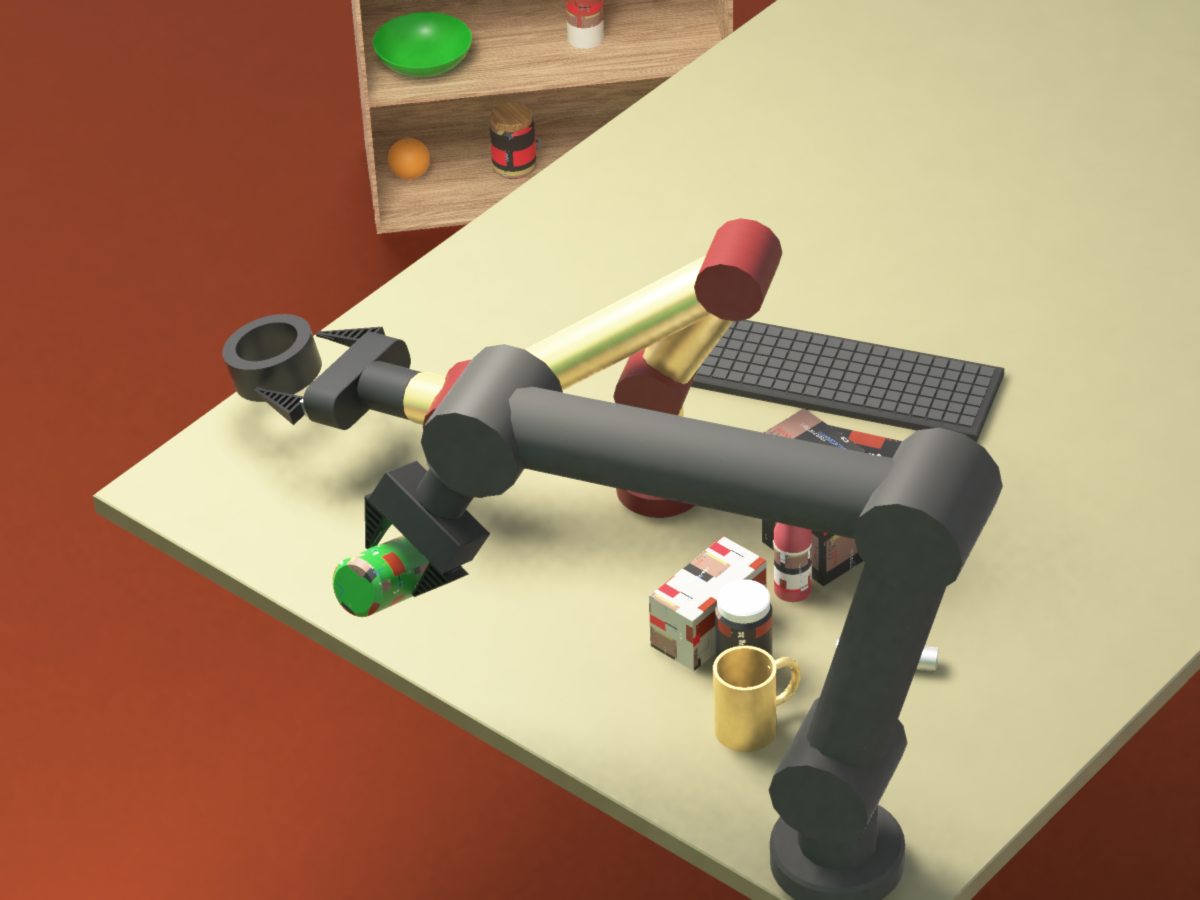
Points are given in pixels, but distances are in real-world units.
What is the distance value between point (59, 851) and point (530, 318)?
42.71 inches

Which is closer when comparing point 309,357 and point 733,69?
point 309,357

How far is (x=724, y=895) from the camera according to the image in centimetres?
476.8

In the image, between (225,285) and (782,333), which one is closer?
(782,333)

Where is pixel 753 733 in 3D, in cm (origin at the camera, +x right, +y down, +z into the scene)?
(16.4, 30.2, 378.9)

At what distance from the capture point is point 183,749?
5.011 meters

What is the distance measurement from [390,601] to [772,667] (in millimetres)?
429

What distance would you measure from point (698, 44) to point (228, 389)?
967 millimetres

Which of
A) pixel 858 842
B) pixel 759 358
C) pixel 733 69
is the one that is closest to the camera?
pixel 858 842

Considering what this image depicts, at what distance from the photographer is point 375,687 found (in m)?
5.092

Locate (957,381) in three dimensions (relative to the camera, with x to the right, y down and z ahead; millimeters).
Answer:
(427, -82, 4240)

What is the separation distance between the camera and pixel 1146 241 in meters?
4.457

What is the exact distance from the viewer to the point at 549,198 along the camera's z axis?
456.8 cm

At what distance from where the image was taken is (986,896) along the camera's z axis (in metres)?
4.750

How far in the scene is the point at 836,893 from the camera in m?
3.607

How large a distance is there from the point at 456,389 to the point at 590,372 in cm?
42.1

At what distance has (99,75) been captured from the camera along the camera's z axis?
6285 millimetres

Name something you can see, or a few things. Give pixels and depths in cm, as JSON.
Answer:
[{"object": "jar", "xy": [744, 617], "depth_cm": 381.9}, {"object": "mug", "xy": [749, 697], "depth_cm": 375.2}]
